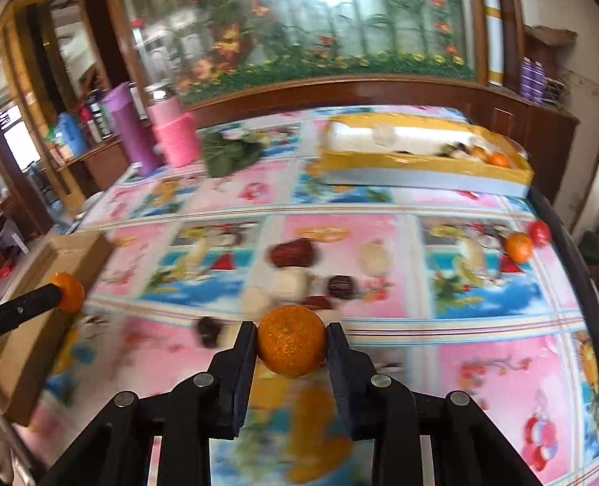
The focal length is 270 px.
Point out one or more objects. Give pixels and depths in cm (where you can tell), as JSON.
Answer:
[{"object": "red fruit", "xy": [540, 234]}, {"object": "wooden-framed mirror", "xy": [293, 25]}, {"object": "yellow tray", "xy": [423, 164], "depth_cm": 28.3}, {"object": "cartoon-print tablecloth", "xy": [489, 364], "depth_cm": 14.7}, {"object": "pink container", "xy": [175, 134], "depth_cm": 44.9}, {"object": "purple flask", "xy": [134, 134], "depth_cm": 46.4}]

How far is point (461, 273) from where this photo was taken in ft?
0.692

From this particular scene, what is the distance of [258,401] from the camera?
0.531 feet

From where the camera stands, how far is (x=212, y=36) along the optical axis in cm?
100.4

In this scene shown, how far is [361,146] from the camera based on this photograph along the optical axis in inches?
16.49

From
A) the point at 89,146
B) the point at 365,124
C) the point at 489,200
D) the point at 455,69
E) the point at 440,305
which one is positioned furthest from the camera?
the point at 89,146

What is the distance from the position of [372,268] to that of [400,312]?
50 mm

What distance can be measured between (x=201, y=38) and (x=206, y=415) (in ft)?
5.051

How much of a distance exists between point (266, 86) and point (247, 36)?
11.93 inches

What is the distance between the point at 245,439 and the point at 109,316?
0.695 feet

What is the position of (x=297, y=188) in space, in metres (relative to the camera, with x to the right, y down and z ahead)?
(-0.003, -0.072, 0.349)

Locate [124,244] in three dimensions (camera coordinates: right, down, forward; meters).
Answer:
(-0.259, -0.001, 0.335)

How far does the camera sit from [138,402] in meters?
0.060

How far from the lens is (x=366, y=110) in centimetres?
50.5

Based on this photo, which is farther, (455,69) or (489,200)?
(455,69)

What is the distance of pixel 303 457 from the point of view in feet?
0.420

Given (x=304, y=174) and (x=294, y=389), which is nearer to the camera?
(x=294, y=389)

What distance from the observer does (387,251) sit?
0.245 metres
